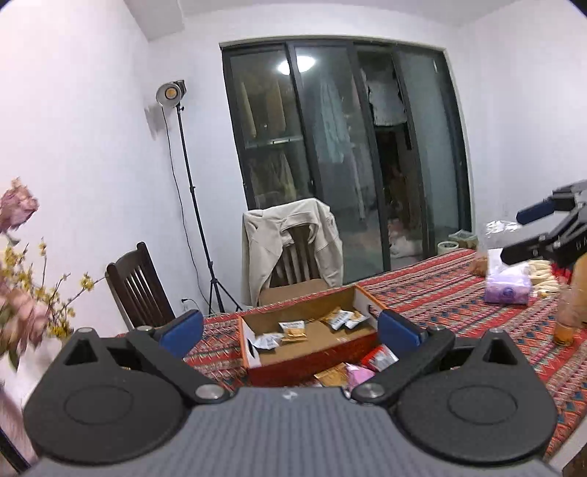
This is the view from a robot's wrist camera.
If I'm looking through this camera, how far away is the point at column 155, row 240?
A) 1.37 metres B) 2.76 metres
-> A
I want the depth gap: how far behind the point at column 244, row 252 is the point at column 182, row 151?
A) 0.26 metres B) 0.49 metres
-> A
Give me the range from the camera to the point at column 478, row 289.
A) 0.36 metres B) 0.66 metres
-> B
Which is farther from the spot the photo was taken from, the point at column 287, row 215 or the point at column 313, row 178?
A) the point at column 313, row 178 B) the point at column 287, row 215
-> A
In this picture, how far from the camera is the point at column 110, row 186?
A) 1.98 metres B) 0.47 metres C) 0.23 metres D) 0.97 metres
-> D
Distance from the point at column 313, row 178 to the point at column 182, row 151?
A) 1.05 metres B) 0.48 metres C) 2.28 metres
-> A
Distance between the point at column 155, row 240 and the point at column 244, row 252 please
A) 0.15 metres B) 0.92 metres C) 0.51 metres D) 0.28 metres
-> C
